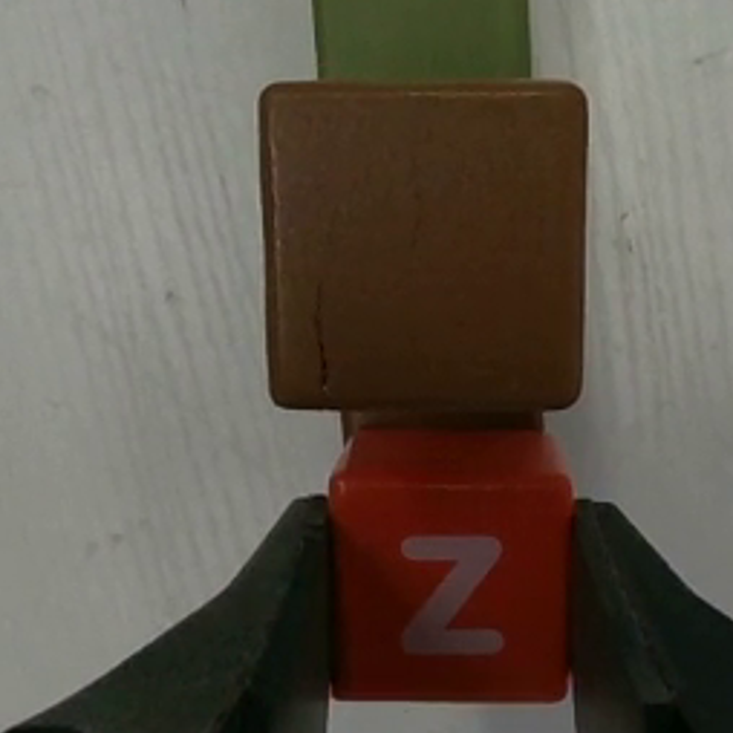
the brown block @ 422,200_width (cm): 2.8
dist the brown block @ 422,200 to the red-orange cube @ 445,518 (cm): 4.8
the brown block @ 422,200 distance from viewpoint (cm): 10.1
the red-orange cube depth (cm): 13.5
